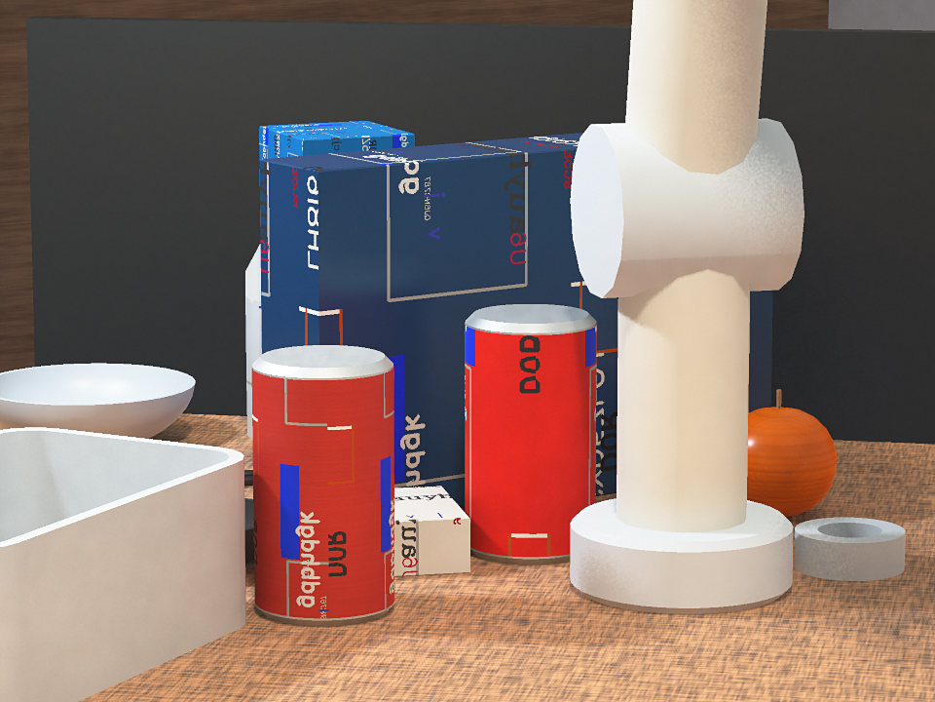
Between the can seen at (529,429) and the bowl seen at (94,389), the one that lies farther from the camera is the bowl.
